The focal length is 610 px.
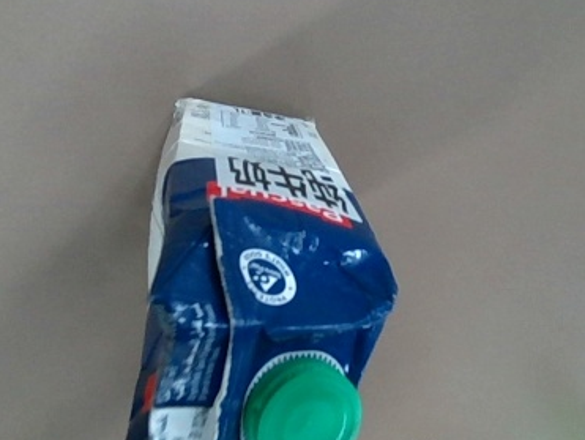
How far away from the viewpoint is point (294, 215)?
18.7 centimetres

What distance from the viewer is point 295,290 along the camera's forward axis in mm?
163

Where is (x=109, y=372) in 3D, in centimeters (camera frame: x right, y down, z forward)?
(-11.6, 9.7, 38.0)

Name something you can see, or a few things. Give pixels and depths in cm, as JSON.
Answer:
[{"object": "milk", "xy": [262, 311], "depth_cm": 15.3}]

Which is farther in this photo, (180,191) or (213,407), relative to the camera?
(180,191)

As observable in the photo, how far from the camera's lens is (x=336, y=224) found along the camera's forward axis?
191 millimetres

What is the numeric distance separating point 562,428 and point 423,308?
0.539ft

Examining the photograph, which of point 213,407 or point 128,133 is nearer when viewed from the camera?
point 213,407

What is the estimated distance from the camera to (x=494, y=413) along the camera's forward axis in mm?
442

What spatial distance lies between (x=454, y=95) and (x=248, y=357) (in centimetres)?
24.1

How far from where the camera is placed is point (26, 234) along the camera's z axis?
33.7cm

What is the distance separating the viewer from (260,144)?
0.270m

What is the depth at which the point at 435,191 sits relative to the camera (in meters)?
0.366

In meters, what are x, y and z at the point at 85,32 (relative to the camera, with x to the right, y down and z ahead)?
(-0.103, -0.094, 0.302)

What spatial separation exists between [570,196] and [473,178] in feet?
0.215

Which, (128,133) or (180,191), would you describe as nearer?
(180,191)

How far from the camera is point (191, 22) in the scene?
30.9cm

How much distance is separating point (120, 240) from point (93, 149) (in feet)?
0.181
